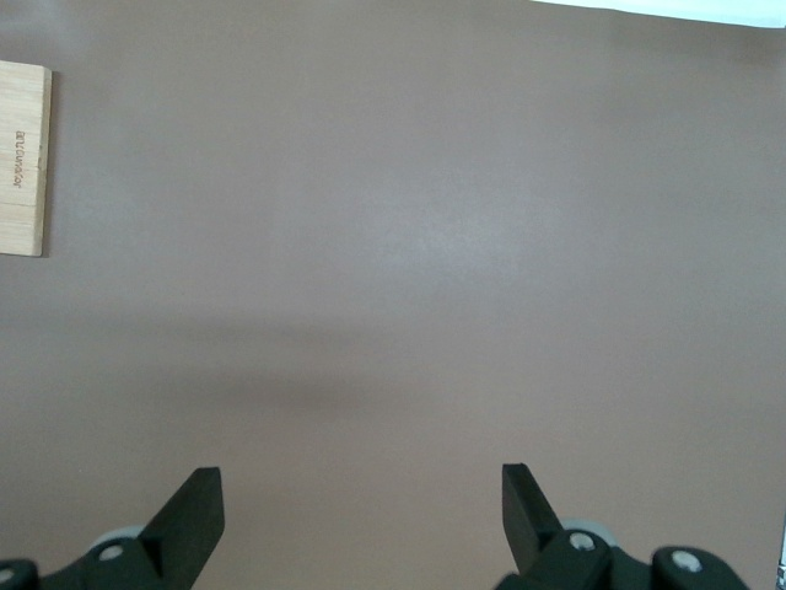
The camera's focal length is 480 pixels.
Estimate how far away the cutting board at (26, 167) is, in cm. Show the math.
Actual size ≈ 23.8 cm
Edge pixels: (26, 64), (26, 256)
Size in pixels = 256 - 64 = 192 px
Depth = focal length · actual size / size in pixels = 480 · 23.8 / 192 = 59.5 cm
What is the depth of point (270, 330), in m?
0.633
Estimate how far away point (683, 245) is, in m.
0.647
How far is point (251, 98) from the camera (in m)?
0.614
